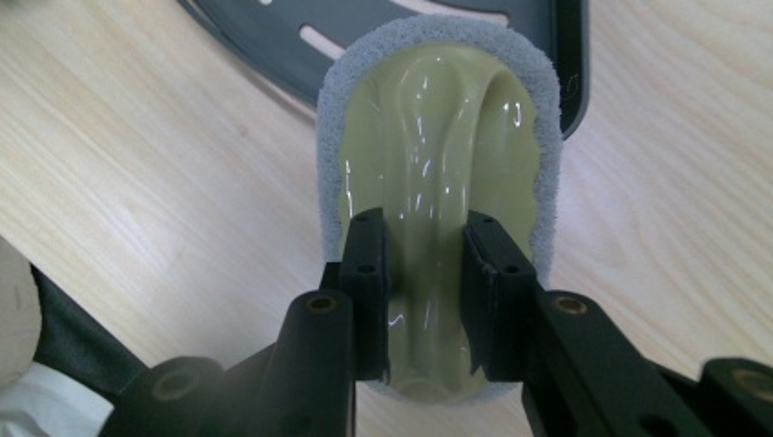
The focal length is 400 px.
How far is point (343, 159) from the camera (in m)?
0.122
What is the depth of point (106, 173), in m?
0.232
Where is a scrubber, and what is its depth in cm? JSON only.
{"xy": [438, 130], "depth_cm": 9.8}
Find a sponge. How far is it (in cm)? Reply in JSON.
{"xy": [427, 31], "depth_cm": 10.9}
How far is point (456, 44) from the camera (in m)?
0.107
